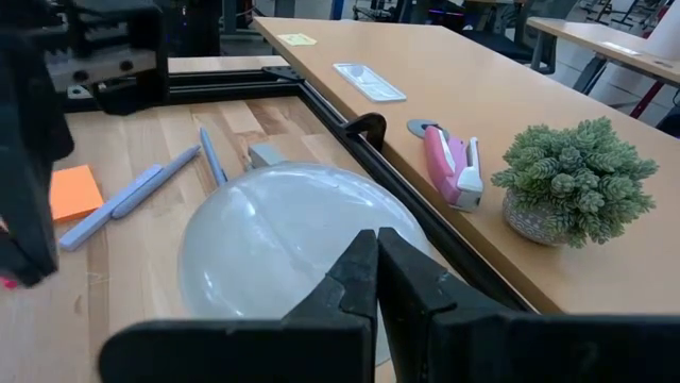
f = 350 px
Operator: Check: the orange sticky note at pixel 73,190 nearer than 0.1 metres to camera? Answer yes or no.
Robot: No
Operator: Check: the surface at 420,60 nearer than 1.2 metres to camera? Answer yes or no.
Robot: Yes
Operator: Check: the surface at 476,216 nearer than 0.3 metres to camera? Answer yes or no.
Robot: No
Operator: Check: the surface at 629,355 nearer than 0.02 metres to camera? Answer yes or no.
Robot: No
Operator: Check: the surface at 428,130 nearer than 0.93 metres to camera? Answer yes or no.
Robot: Yes
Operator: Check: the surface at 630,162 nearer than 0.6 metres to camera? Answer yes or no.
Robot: Yes
